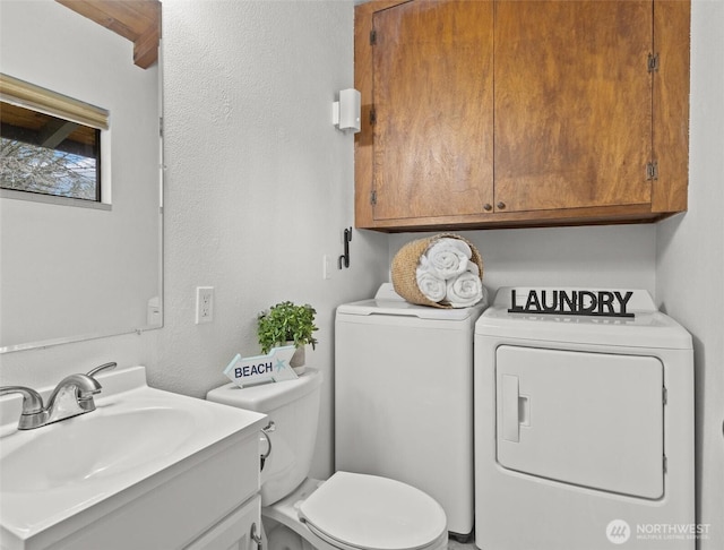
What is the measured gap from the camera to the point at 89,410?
956 millimetres

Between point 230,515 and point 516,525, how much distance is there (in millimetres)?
1202

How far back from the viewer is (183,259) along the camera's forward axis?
126 centimetres

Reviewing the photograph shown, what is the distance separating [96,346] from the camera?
104cm

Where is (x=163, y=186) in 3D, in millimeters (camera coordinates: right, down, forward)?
(-573, -256, 1194)

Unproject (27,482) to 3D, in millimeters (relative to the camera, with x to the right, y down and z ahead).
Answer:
(-638, 396, 791)

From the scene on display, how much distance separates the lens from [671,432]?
1397mm

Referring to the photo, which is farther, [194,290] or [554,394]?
[554,394]

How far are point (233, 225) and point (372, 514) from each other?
1.04m

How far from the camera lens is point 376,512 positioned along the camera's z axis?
129 cm

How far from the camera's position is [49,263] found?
0.95m

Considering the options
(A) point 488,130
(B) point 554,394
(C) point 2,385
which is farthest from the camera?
(A) point 488,130

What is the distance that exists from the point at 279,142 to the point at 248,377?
3.02 feet

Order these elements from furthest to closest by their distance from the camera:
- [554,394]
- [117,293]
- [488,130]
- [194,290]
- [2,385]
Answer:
1. [488,130]
2. [554,394]
3. [194,290]
4. [117,293]
5. [2,385]

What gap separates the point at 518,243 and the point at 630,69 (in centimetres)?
92

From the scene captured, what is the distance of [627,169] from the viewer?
1.67 meters

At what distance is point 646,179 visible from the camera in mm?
1638

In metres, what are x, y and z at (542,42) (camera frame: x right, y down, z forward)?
(0.78, -1.00, 1.79)

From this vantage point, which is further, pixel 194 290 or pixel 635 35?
pixel 635 35

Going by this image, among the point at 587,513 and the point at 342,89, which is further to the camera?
the point at 342,89

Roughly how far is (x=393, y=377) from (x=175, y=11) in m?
1.53

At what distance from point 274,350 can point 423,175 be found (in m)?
1.18

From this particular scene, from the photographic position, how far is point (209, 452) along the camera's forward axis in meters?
0.83
